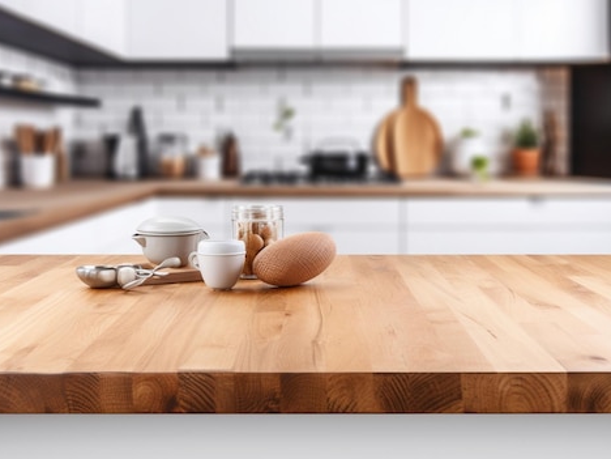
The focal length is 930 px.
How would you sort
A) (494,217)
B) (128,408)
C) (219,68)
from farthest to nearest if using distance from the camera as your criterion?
1. (219,68)
2. (494,217)
3. (128,408)

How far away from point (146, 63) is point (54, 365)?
3.81 meters

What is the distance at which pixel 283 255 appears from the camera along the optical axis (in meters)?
1.41

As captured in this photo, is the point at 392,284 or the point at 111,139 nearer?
the point at 392,284

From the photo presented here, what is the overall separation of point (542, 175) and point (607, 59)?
754 mm

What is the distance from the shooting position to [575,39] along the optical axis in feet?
14.7

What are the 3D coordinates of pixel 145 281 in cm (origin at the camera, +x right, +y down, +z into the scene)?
(-26, 8, 150)

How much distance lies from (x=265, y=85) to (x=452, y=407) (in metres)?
4.10

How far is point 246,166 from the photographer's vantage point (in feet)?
16.3

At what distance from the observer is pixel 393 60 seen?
15.0 feet

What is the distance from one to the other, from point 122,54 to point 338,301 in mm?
3403

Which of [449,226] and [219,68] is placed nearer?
[449,226]

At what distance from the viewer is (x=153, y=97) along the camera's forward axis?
194 inches

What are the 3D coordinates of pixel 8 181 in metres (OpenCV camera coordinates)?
(-1.33, -0.22, 4.18)

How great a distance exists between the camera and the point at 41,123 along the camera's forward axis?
4.53 metres

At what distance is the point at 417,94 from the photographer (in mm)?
4890

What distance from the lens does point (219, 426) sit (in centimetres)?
100

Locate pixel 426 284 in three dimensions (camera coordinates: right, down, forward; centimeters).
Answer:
(19, 9, 148)

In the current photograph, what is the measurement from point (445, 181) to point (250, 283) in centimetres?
310

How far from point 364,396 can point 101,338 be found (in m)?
0.34

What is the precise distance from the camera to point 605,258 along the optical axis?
5.95 feet

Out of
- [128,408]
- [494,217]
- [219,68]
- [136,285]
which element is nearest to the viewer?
[128,408]
